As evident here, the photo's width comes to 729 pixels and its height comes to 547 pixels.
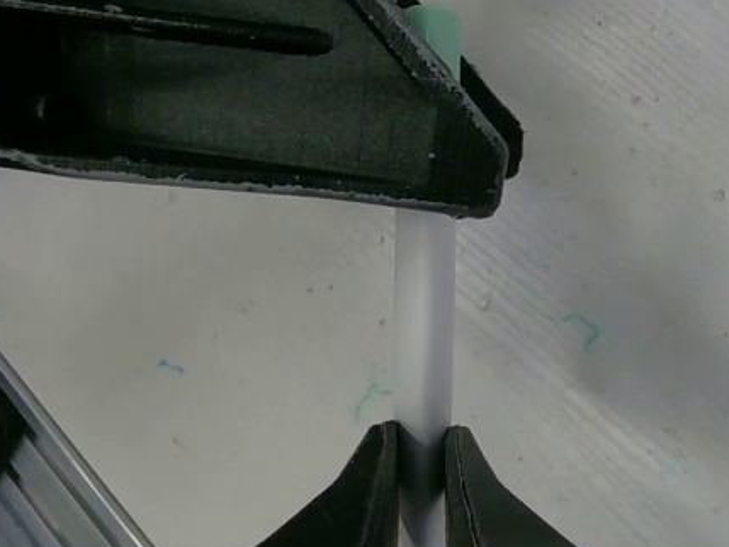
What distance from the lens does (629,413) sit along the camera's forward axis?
0.222 metres

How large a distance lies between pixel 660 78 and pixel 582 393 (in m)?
0.110

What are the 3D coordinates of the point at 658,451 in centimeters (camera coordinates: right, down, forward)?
(10.1, 6.1, 21.7)

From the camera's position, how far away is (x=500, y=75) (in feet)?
0.790

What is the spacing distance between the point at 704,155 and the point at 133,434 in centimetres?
28.8

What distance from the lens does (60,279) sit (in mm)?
363

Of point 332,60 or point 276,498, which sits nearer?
point 332,60

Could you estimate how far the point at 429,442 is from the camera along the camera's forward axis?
0.446ft

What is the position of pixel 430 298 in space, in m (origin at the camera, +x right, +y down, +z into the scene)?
(0.013, 0.005, 0.133)

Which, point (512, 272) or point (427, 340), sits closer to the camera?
point (427, 340)

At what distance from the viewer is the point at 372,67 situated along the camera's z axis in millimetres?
104

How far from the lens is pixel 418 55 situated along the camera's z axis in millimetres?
102

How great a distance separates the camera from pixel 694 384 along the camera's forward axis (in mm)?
211

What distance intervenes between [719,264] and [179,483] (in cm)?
26.0

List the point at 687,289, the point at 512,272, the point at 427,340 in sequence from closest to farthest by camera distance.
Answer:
the point at 427,340
the point at 687,289
the point at 512,272

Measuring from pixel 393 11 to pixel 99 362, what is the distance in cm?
29.8

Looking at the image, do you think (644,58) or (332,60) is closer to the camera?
(332,60)

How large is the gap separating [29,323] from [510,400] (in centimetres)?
27.1

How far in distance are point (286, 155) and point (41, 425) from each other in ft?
1.066

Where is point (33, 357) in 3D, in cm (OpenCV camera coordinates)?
(-17.9, 4.6, 37.7)

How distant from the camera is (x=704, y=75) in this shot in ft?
0.678

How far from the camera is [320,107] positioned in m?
0.107

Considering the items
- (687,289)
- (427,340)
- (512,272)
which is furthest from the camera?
(512,272)
